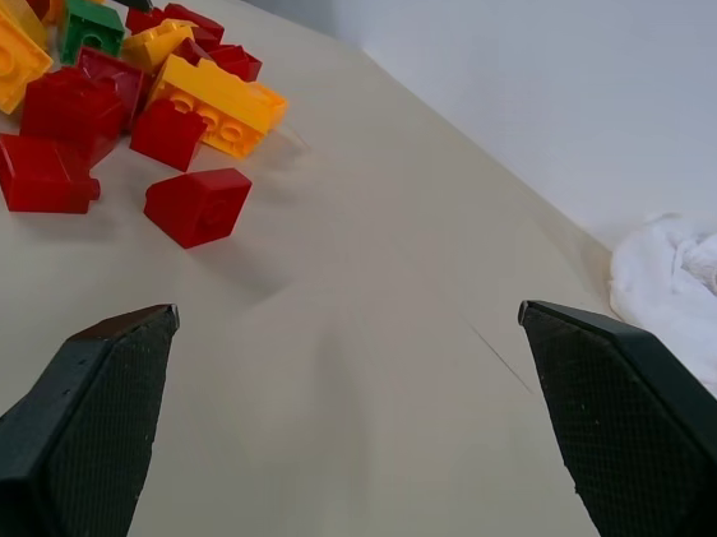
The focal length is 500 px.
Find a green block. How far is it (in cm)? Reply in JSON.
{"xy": [93, 24], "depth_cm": 26.7}
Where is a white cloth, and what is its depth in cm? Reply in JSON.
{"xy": [665, 267], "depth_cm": 43.8}
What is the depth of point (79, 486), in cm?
6.2
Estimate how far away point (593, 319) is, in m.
0.084
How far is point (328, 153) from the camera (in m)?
0.410
